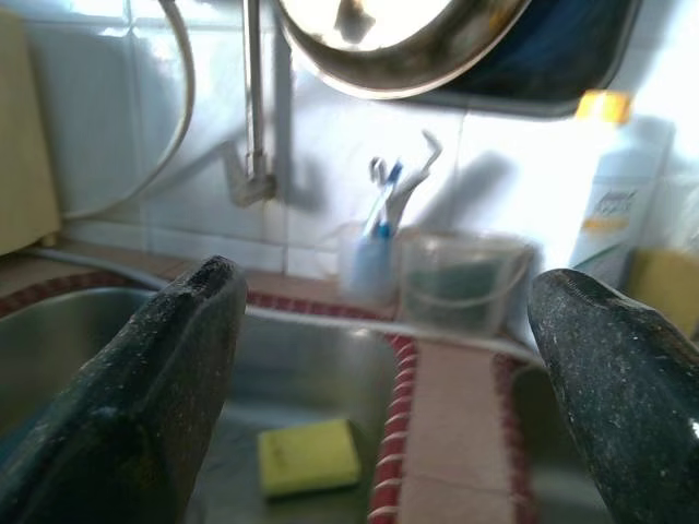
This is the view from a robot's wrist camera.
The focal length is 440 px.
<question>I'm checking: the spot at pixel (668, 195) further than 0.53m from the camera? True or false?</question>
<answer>False.</answer>
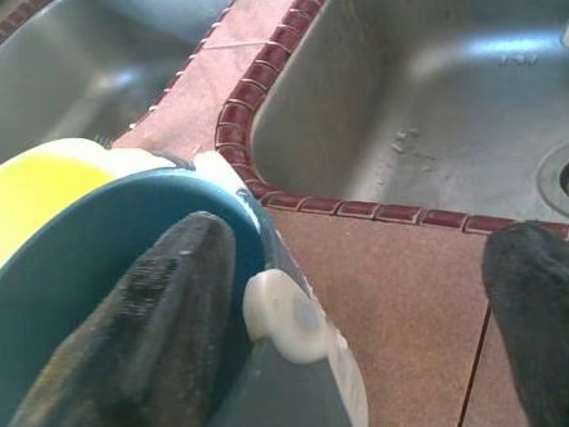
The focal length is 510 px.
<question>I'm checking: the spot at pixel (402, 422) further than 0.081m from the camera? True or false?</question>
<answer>True.</answer>
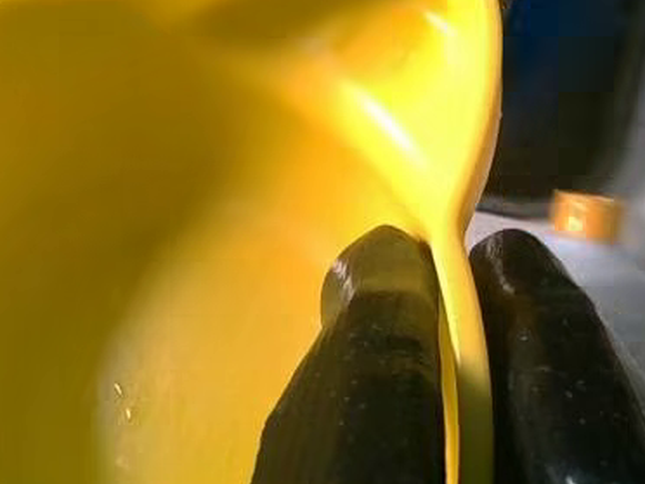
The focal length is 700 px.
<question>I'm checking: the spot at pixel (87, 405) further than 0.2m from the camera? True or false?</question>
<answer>False.</answer>
